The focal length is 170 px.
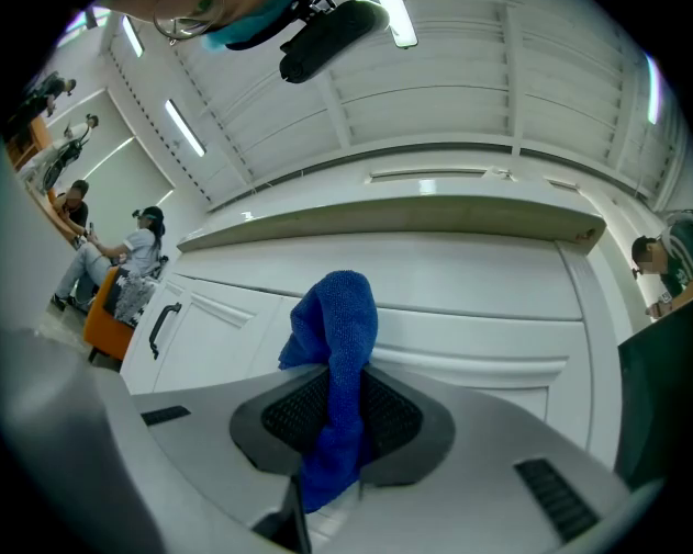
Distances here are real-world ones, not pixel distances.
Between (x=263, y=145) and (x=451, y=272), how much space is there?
3033 mm

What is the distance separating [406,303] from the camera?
0.424 ft

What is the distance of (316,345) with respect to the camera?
107 millimetres

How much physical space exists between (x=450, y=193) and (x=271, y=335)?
0.719 feet

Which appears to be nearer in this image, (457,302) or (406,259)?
(457,302)

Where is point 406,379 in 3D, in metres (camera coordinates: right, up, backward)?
(0.032, -0.054, -0.077)

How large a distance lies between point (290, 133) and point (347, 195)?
255.2 cm

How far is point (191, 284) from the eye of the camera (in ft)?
0.94

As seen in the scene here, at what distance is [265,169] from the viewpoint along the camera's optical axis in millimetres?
2350

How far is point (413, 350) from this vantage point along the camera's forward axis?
0.10 metres

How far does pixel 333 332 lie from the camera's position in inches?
3.96

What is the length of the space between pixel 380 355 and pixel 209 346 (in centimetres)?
22.2

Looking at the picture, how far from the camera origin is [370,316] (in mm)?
108

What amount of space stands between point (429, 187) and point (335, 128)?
88.77 inches

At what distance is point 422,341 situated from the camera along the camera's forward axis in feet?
0.35

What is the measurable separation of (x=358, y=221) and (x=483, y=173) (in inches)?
81.76

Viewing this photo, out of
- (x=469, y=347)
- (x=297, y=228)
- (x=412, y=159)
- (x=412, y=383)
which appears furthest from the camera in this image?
(x=412, y=159)

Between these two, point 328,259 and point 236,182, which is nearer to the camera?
point 328,259

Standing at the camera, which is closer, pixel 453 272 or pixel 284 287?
pixel 453 272

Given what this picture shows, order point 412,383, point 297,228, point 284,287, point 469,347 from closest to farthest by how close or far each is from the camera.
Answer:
point 412,383 → point 469,347 → point 284,287 → point 297,228

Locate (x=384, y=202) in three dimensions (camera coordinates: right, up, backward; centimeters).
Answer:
(3.9, 7.7, -16.1)

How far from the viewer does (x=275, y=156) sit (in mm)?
2117

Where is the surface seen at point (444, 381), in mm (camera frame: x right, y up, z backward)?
(66, -70, -91)
